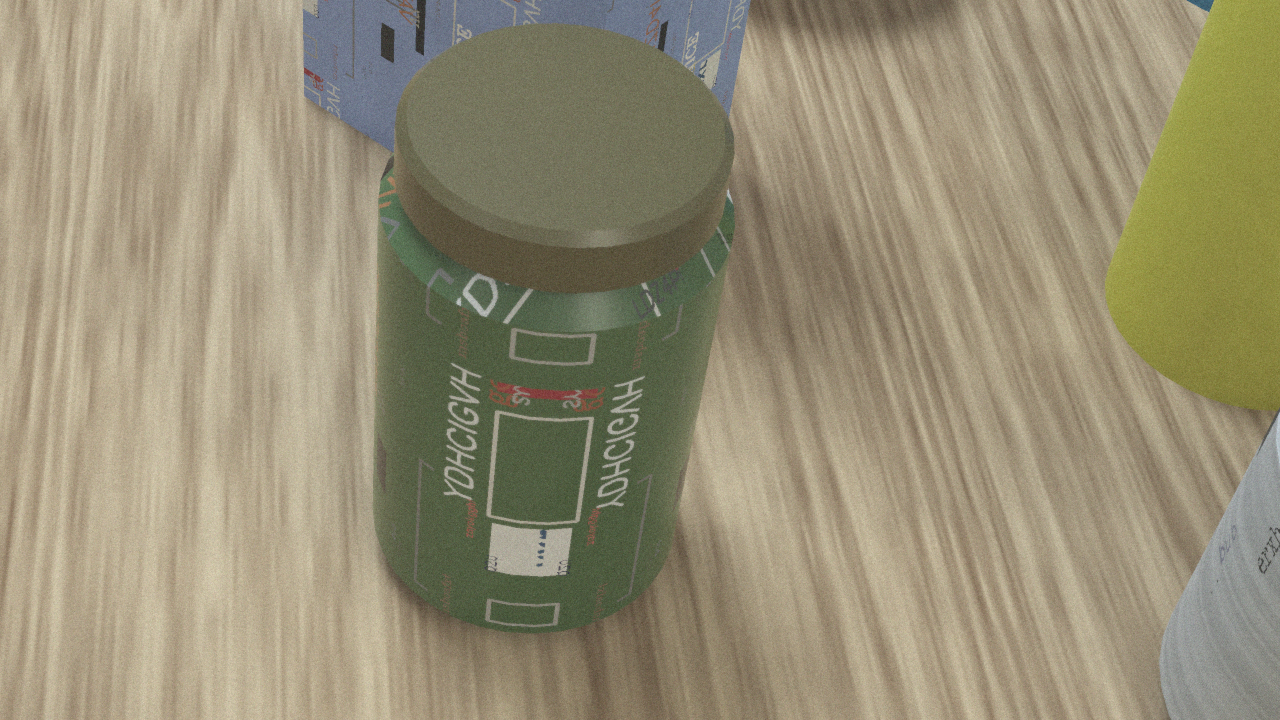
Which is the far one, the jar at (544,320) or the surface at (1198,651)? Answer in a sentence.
The surface at (1198,651) is the farther one.
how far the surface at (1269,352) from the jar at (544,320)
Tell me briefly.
Around 214 mm.
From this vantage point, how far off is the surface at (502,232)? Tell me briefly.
Approximately 335 mm.
